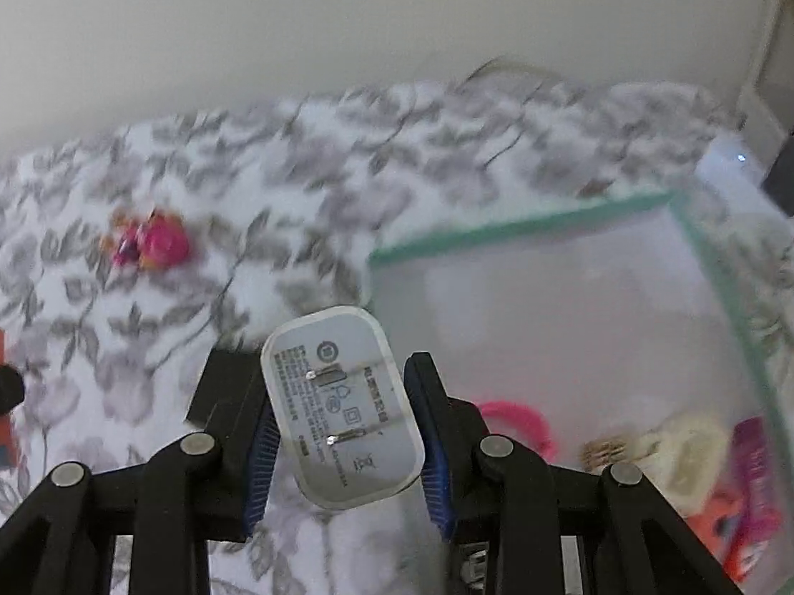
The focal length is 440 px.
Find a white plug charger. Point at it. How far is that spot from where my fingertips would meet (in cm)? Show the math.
Where the fingertips would meet: at (345, 368), depth ≈ 12.9 cm
White plug charger: at (342, 403), depth ≈ 8.6 cm
Ahead = object depth - fingertip depth = 8.6 - 12.9 = -4.3 cm
Right of the fingertips ≈ -0.1 cm
Down from the fingertips ≈ -0.4 cm
Distance = √(ahead² + right² + down²) = √((-4.3)² + (-0.1)² + (-0.4)²) = 4.3 cm
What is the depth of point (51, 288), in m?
0.344
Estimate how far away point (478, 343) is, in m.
0.252
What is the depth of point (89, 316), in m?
0.317
